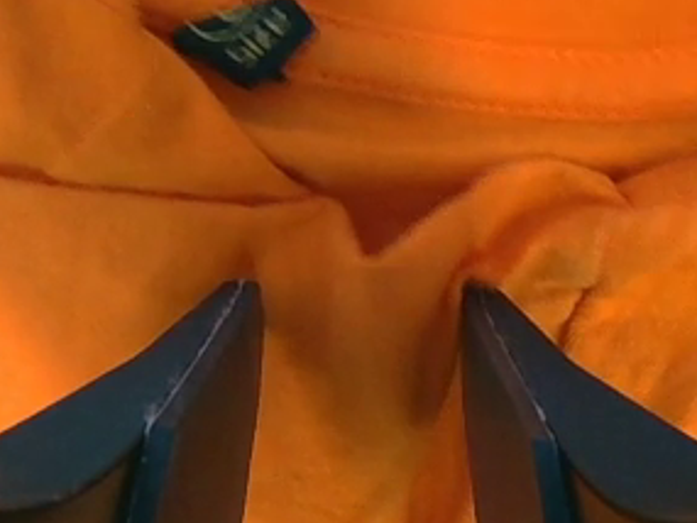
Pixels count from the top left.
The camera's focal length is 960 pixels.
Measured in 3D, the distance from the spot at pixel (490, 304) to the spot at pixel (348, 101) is 0.036 m.
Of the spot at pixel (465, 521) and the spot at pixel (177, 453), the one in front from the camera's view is the spot at pixel (177, 453).
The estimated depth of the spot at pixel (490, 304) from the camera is 0.132 m.
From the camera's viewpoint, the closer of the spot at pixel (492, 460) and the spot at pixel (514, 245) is the spot at pixel (492, 460).
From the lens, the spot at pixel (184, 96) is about 0.135 m away.
